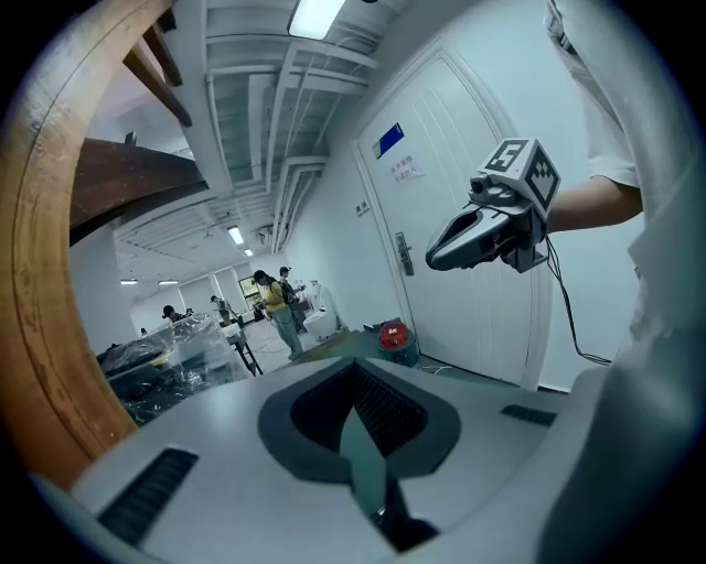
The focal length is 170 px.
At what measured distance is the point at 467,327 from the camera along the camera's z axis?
988 millimetres

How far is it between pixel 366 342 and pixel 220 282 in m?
4.771

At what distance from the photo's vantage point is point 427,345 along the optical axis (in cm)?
138.0

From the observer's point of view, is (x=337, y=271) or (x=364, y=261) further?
(x=337, y=271)

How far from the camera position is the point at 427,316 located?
50.26 inches

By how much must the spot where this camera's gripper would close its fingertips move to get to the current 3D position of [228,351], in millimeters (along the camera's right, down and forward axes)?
(-624, 317, 559)

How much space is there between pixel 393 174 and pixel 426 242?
0.541m

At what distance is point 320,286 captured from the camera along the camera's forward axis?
11.511 ft

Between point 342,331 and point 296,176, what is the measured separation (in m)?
2.720

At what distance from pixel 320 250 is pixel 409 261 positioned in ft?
6.165

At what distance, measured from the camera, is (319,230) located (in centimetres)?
255.6

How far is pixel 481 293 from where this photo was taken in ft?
2.761

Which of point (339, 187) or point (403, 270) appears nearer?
point (403, 270)

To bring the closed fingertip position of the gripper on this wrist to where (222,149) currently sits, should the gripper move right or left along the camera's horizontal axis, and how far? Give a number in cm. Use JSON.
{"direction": "left", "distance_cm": 115.7}

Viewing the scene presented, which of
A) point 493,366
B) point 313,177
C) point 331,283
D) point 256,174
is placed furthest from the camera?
point 331,283

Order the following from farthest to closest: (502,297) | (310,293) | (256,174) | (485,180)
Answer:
(310,293)
(256,174)
(502,297)
(485,180)

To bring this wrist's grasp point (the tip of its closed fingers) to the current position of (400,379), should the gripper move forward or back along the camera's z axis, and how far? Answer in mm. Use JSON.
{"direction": "back", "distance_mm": 29}

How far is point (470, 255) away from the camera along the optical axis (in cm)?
15.9

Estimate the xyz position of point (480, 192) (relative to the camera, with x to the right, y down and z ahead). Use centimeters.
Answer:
(16.1, -10.9, 16.9)

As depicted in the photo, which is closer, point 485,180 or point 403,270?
point 485,180

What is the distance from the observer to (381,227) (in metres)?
1.353

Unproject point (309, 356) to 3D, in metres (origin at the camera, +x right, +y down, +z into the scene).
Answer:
(-0.688, 1.229, 2.393)

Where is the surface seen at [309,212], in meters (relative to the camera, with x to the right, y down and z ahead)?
(-0.742, -1.095, 2.630)

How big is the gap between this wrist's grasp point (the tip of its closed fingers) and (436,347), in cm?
148.4

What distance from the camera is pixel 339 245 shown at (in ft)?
7.103

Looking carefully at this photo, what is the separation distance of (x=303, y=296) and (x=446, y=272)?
3.755 meters

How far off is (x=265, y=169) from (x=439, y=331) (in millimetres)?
2468
